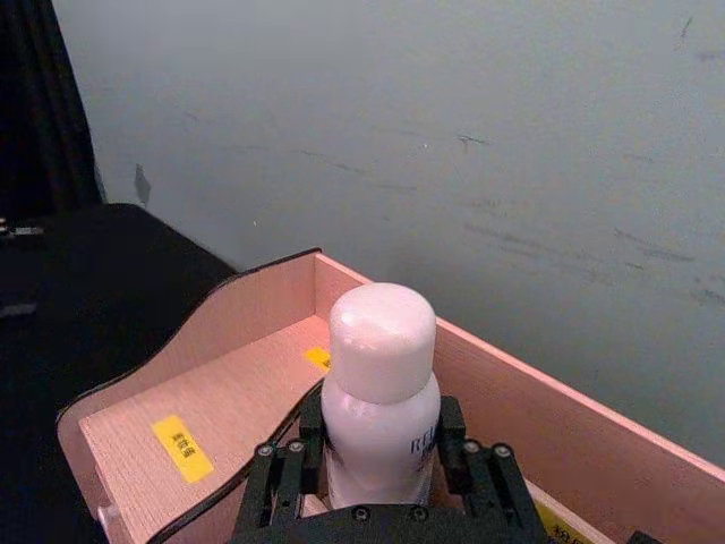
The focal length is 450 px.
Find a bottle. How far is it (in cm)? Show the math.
Pixel: (381, 396)
Edge pixels: (322, 397), (439, 391)
Size in the image = √((439 - 322)² + (397 - 391)²) = 117 px
Physical size ≈ 3.8 cm
Distance from the camera = focal length × physical size / size in the image = 450 × 3.8 / 117 = 14.6 cm
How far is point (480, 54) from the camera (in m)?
0.273
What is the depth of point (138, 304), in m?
0.513
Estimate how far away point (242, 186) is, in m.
0.525
